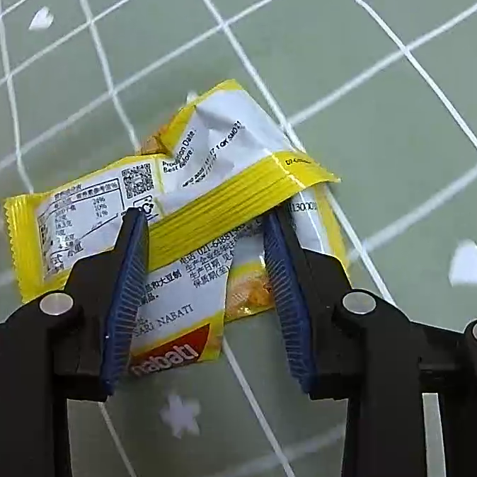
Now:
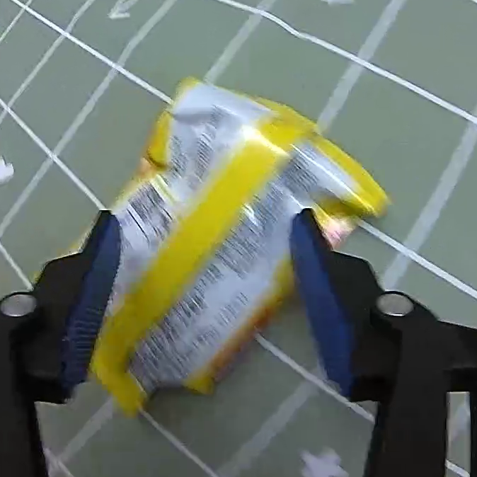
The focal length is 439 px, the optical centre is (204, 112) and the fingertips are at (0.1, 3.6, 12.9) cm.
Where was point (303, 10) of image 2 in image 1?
out of view
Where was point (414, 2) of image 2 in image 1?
out of view
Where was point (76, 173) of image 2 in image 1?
[104, 47]
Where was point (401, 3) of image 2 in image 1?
[468, 14]
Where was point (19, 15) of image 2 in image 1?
out of view
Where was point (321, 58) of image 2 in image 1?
[369, 31]
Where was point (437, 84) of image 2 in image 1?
[469, 109]
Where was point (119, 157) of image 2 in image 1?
[148, 47]
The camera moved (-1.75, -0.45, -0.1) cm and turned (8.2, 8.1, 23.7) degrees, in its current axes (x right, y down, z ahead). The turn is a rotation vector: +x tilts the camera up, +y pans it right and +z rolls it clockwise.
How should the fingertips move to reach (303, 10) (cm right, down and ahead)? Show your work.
Same point in image 1: out of view, so can't triangulate
Depth by eye ≈ 17.0 cm
Right of the camera ≈ 4.0 cm
Down from the camera ≈ -4.1 cm
Offset = (right, down, depth) - fingertips = (4.0, -4.1, 17.0) - (0.1, 3.6, 12.9) = (3.9, -7.7, 4.1) cm
Between the fingers? no
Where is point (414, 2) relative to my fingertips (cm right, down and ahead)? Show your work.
Same point in image 1: out of view, so can't triangulate
Depth by eye ≈ 15.3 cm
Right of the camera ≈ 8.2 cm
Down from the camera ≈ -4.3 cm
Offset = (right, down, depth) - fingertips = (8.2, -4.3, 15.3) - (0.1, 3.6, 12.9) = (8.1, -7.9, 2.4) cm
Between the fingers? no
